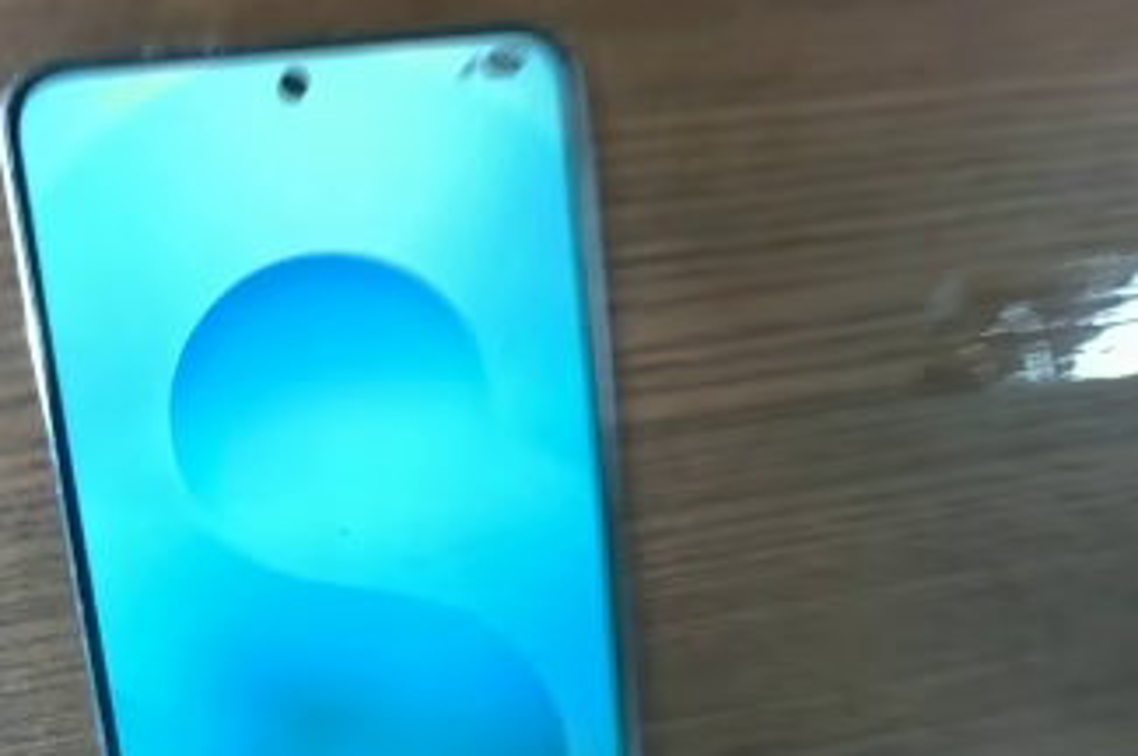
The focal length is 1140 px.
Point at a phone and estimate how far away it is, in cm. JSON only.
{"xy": [309, 246], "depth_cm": 14.3}
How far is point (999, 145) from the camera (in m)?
0.164
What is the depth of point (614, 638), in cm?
15.8
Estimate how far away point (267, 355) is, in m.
0.144
